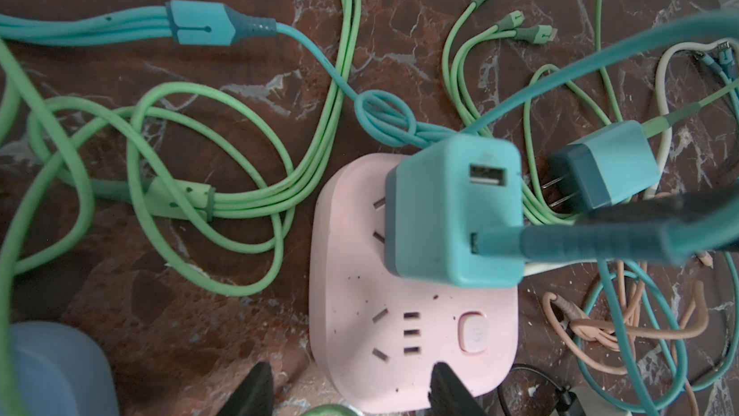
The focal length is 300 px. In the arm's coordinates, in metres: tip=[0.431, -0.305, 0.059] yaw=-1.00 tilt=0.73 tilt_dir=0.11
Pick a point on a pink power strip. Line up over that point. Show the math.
Pink power strip: at (389, 360)
Where the gripper would land: (332, 366)
Gap right in the image ≈ 0.023 m
Gap up in the image ≈ -0.001 m
Image right, in the arm's axes = (cos(yaw), sin(yaw)) = (cos(-1.00), sin(-1.00)) = (0.540, -0.841)
Image up, in the arm's axes = (-sin(yaw), cos(yaw)) = (0.841, 0.540)
Move = gap right × image right + gap up × image up = 0.023 × (0.540, -0.841) + (-0.001) × (0.841, 0.540) = (0.012, -0.020) m
Goal = tip + move = (0.431, -0.305) + (0.012, -0.020) = (0.443, -0.325) m
Distance to move = √(0.012² + (-0.020)²) = 0.023 m
Lined up before moving (within 0.02 m)? 0.023 ≥ 0.02, so no
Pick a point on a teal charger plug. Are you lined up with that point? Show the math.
Teal charger plug: at (445, 220)
Where the gripper would land: (332, 366)
Gap right in the image ≈ 0.016 m
Gap up in the image ≈ 0.045 m
Image right, in the arm's axes = (cos(yaw), sin(yaw)) = (cos(-1.00), sin(-1.00)) = (0.540, -0.841)
Image up, in the arm's axes = (-sin(yaw), cos(yaw)) = (0.841, 0.540)
Move = gap right × image right + gap up × image up = 0.016 × (0.540, -0.841) + 0.045 × (0.841, 0.540) = (0.046, 0.011) m
Goal = tip + move = (0.431, -0.305) + (0.046, 0.011) = (0.477, -0.294) m
Distance to move = √(0.046² + 0.011²) = 0.047 m
Lined up (within 0.02 m)? 0.047 ≥ 0.02, so no
